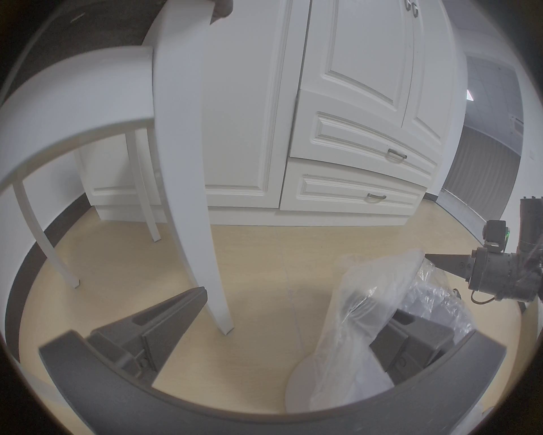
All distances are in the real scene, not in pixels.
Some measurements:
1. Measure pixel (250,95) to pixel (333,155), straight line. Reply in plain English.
The segment joining pixel (250,95) and pixel (333,155) has a length of 0.279 m.
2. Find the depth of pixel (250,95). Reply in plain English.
The range from the camera to pixel (250,95) is 0.291 m.
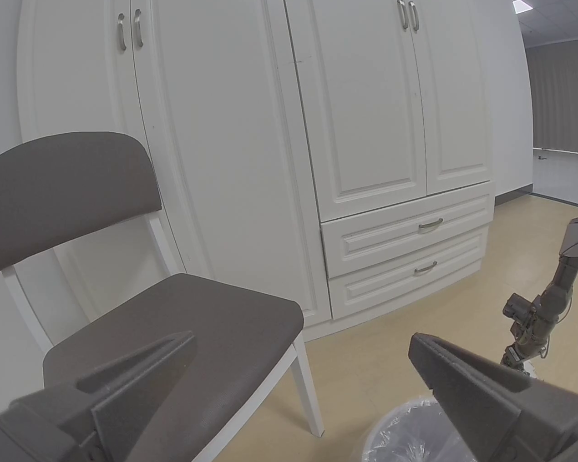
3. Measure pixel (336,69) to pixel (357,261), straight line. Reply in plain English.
The segment joining pixel (336,69) and pixel (357,261) has a length of 0.567 m.
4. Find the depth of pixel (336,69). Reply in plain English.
The range from the camera to pixel (336,69) is 0.543 m.
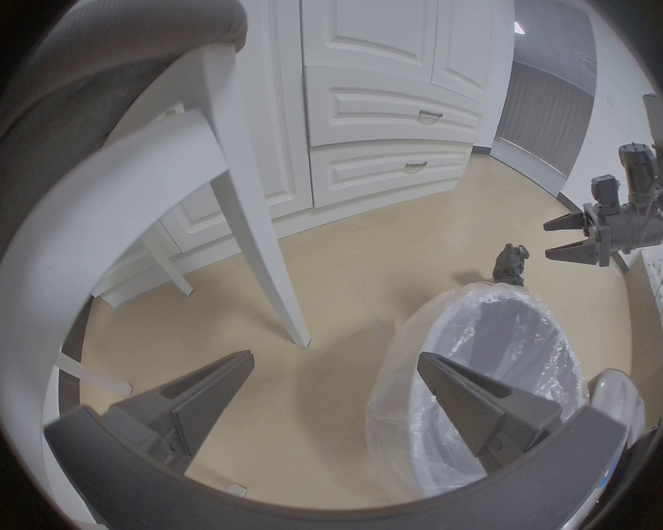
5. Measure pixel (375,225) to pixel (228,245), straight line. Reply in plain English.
The segment joining pixel (375,225) and pixel (228,245) has a length of 0.476 m.
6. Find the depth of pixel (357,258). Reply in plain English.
The range from the camera to pixel (357,258) is 0.514 m.
